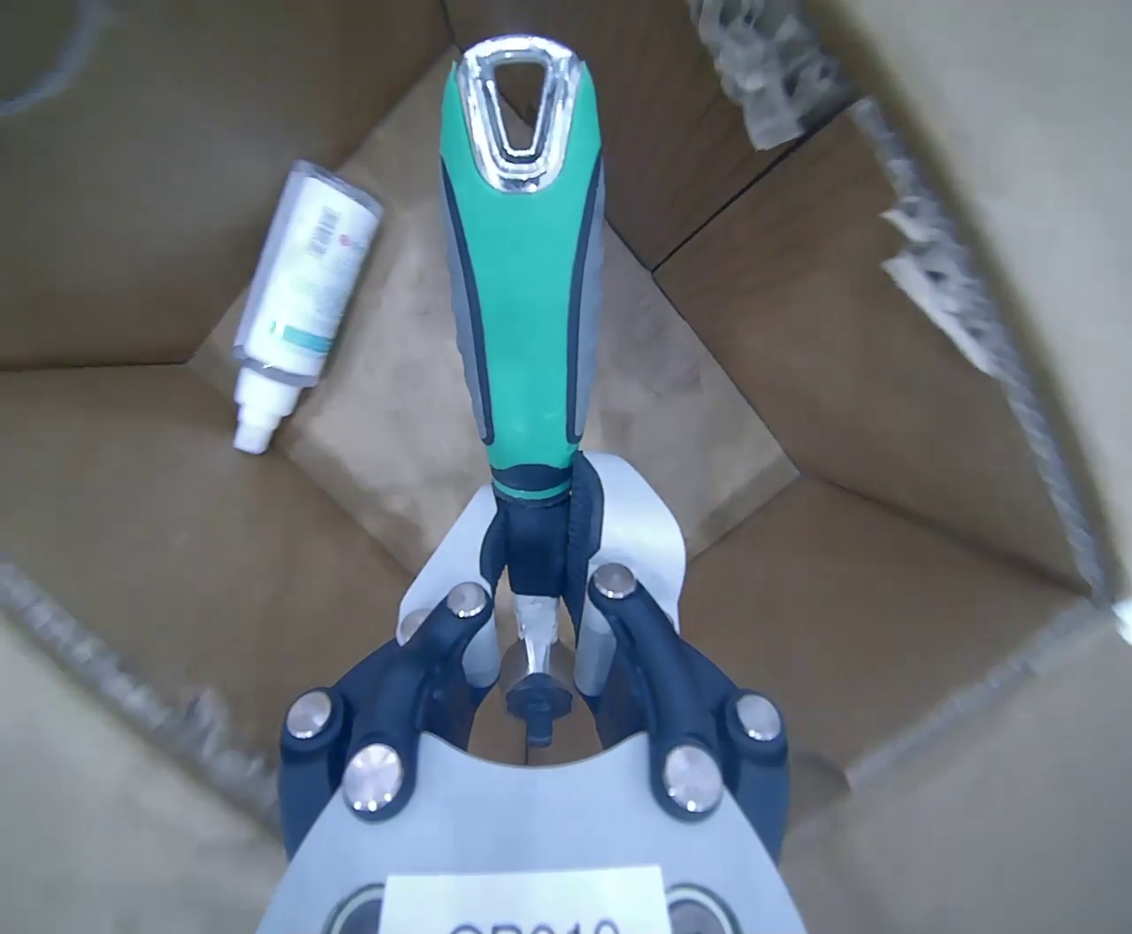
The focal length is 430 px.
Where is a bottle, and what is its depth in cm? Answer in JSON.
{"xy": [304, 282], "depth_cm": 19.8}
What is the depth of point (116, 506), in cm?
16.9
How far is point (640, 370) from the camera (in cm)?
23.3
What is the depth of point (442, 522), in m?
0.255
